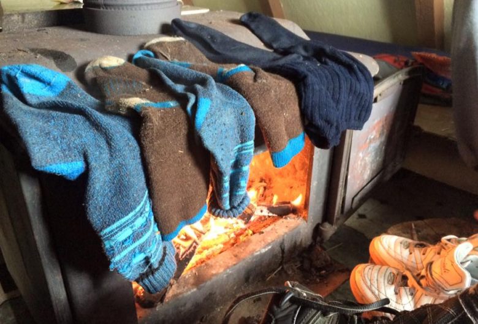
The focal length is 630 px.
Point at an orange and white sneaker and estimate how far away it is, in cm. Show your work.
Location: (420, 282)
Opposite edges: (352, 292), (477, 270)
Span in the image = sqrt((477 - 352)^2 + (292 - 270)^2) = 127 px
Physical span ≈ 22.0 cm
Distance from the camera = focal length * physical span / span in the image = 630 * 22.0 / 127 = 109.1 cm
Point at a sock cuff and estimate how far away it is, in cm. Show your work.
Location: (160, 271)
Opposite edges: (147, 291), (173, 246)
Span in the image = sqrt((173 - 147)^2 + (291 - 246)^2) = 52 px
Physical span ≈ 7.3 cm
Distance from the camera = focal length * physical span / span in the image = 630 * 7.3 / 52 = 88.4 cm
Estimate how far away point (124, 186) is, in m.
0.79
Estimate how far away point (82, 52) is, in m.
1.03
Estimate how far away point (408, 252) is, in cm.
119.0
